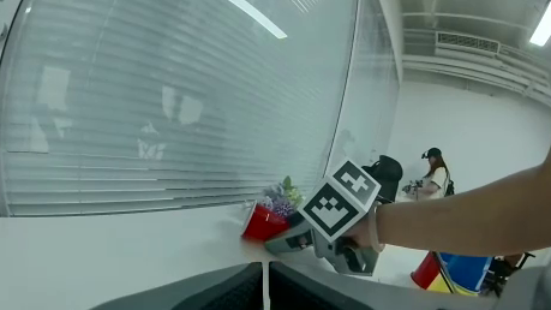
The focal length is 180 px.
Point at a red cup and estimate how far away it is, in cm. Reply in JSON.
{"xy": [262, 226], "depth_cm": 32.0}
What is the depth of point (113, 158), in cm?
27.3
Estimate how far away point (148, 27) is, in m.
0.238
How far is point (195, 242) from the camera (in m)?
0.279
